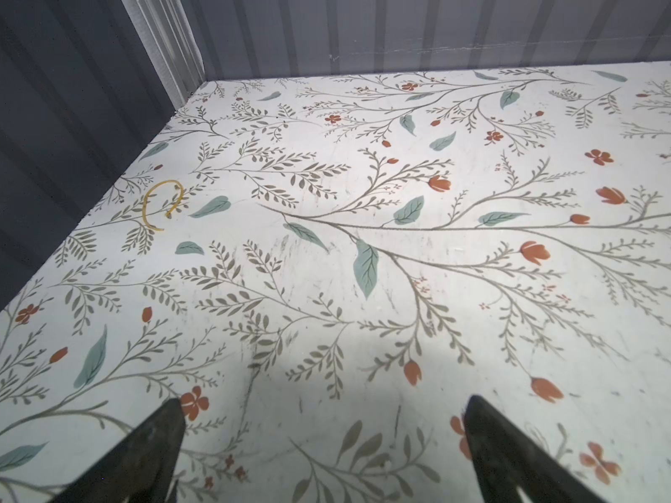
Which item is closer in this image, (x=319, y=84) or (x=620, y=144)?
(x=620, y=144)

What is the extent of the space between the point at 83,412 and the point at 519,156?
31.5 centimetres

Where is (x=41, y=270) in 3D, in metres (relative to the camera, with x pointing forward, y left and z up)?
(0.193, 0.212, -0.013)

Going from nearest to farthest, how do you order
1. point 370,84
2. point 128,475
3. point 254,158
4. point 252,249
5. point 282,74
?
point 128,475 → point 252,249 → point 254,158 → point 370,84 → point 282,74

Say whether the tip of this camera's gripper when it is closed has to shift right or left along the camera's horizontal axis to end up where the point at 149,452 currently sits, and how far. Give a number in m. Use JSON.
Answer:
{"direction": "left", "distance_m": 0.045}

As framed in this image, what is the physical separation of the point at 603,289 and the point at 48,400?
297 millimetres

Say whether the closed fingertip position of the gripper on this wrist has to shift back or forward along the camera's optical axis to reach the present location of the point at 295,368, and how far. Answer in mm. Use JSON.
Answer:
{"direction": "forward", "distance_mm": 48}

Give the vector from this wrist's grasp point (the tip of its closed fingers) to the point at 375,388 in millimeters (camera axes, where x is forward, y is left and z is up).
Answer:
(40, -24, -9)

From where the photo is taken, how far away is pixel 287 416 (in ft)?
0.426

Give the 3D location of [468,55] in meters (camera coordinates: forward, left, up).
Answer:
(0.346, -0.158, 0.218)

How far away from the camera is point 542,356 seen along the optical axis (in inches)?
5.42

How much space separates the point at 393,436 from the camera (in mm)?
123

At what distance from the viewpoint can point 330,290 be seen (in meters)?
0.167

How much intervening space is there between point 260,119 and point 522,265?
0.260 m

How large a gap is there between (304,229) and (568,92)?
272 mm

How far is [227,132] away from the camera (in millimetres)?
281

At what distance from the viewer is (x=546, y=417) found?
0.406 feet

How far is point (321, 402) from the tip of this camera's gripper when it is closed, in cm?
4.1

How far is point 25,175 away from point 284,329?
26.6 centimetres

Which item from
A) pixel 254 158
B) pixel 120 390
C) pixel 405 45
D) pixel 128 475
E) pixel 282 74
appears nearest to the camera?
pixel 128 475

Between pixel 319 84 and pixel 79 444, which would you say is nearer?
pixel 79 444

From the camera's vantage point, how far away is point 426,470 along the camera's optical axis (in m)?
0.115

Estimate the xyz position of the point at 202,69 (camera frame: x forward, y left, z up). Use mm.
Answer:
(395, 191, 243)

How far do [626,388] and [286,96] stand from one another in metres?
0.340

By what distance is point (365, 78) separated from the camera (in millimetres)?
322

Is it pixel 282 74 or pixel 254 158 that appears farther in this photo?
pixel 282 74

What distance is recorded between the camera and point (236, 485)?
4.57 inches
